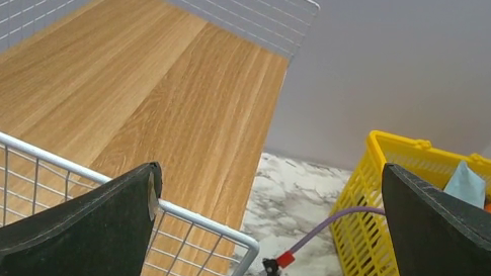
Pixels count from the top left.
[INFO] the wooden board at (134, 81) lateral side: left
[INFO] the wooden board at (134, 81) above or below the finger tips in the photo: above
